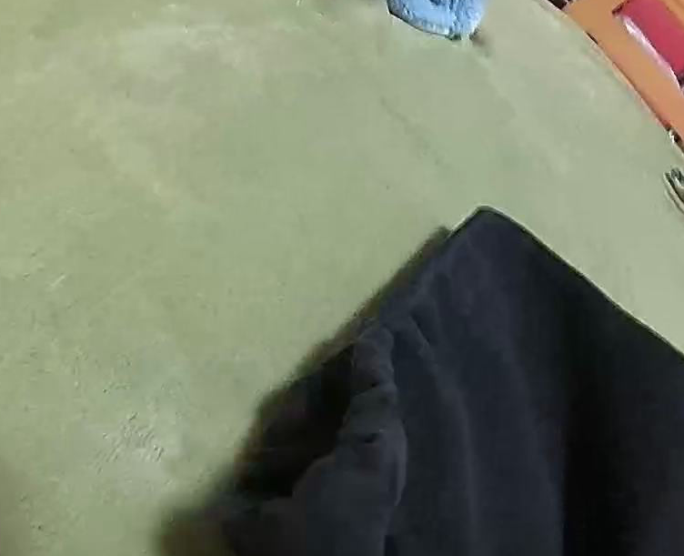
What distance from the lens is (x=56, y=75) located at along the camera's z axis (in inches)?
6.00

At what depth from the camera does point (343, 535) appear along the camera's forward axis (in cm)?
9.4

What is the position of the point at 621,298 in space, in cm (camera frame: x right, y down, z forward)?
(18.2, 0.6, 33.6)

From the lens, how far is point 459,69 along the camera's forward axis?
39.3 cm

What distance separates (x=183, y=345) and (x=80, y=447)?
3.6cm

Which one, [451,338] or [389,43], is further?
[389,43]

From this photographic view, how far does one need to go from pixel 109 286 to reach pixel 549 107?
0.487 metres

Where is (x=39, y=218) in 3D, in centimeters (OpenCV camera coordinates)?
(-7.3, -1.8, 12.3)

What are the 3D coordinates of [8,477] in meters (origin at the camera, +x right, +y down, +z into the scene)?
(-0.063, 0.034, 0.086)

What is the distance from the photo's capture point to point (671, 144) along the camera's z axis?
84.1 centimetres

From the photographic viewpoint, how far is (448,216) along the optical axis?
0.247 meters

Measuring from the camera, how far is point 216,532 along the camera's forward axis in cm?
10.5

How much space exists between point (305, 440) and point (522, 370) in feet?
0.299

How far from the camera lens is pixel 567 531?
160 millimetres

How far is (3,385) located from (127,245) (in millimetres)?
49

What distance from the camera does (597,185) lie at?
1.478 ft

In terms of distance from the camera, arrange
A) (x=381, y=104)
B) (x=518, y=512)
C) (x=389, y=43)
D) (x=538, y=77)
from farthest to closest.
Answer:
(x=538, y=77) > (x=389, y=43) > (x=381, y=104) > (x=518, y=512)

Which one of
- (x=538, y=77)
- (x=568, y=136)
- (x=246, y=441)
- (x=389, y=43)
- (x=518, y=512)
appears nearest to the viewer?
(x=246, y=441)

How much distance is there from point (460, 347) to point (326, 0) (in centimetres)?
24.4

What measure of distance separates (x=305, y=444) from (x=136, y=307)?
0.169 feet

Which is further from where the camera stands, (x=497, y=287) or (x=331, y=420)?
(x=497, y=287)

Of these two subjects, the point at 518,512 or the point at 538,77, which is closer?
the point at 518,512

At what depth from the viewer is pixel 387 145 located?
250 millimetres
